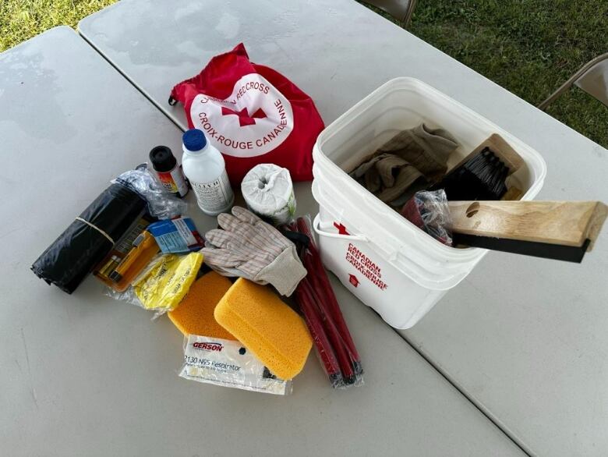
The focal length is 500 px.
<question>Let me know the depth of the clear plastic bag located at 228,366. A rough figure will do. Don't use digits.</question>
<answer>eighty-nine centimetres</answer>
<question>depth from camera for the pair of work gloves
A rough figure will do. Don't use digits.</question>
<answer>ninety-three centimetres</answer>
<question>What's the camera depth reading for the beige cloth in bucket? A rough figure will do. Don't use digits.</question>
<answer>ninety-three centimetres</answer>
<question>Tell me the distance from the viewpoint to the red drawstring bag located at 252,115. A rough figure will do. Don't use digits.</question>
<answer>one hundred ten centimetres</answer>
